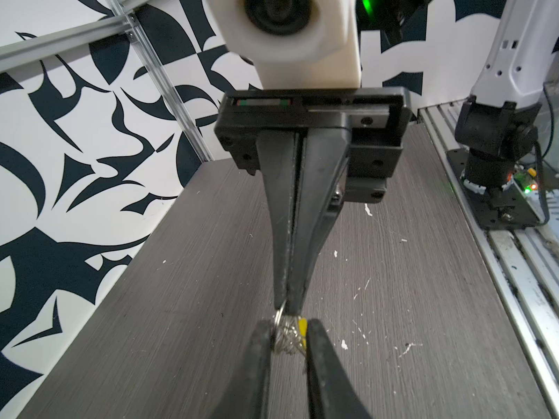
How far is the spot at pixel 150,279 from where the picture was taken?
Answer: I'd say 52.4 cm.
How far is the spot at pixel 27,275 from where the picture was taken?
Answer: I'd say 45.2 cm.
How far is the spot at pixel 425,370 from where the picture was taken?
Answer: I'd say 27.0 cm.
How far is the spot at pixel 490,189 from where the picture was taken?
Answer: I'd say 37.5 cm.
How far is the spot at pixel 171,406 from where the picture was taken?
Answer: I'd say 33.7 cm.
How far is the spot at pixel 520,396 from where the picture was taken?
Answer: I'd say 23.2 cm.
